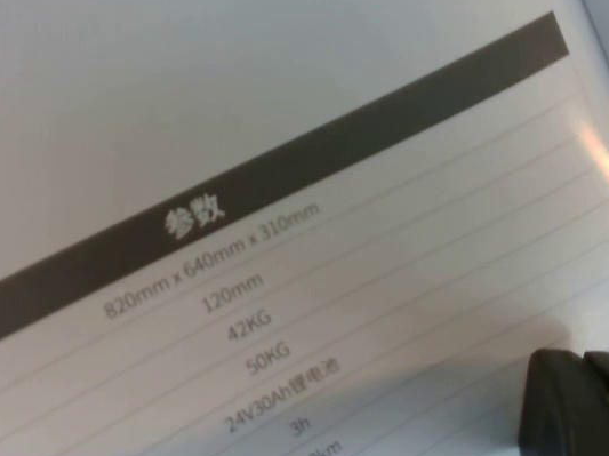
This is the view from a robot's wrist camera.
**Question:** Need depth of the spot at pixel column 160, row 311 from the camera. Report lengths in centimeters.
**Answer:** The range from the camera to the spot at pixel column 160, row 311 is 13 centimeters.

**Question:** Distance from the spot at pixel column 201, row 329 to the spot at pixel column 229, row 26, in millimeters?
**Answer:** A straight line from the spot at pixel column 229, row 26 to the spot at pixel column 201, row 329 would be 57 millimeters long.

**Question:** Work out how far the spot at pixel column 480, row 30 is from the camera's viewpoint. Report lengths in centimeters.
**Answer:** The depth of the spot at pixel column 480, row 30 is 14 centimeters.

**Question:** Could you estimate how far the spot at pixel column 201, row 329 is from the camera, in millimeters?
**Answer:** Measured from the camera, the spot at pixel column 201, row 329 is 128 millimeters away.

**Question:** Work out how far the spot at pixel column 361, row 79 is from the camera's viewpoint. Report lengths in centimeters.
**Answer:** The spot at pixel column 361, row 79 is at a depth of 14 centimeters.

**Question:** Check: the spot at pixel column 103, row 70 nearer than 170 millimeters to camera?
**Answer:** Yes

